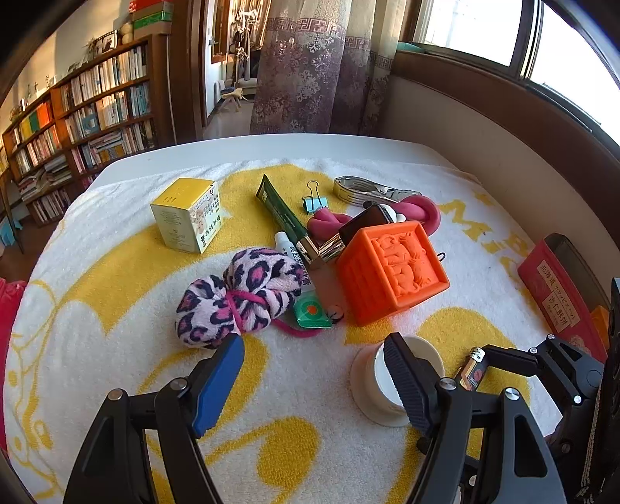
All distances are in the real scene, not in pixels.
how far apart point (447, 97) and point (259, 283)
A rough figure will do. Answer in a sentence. The actual distance between point (447, 97) and point (259, 283) is close to 68cm.
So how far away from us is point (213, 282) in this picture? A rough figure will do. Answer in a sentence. From where the picture was taken, point (213, 282) is about 14cm away.
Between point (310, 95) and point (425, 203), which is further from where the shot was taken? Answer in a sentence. Of the two, point (425, 203) and point (310, 95), the farther is point (310, 95).
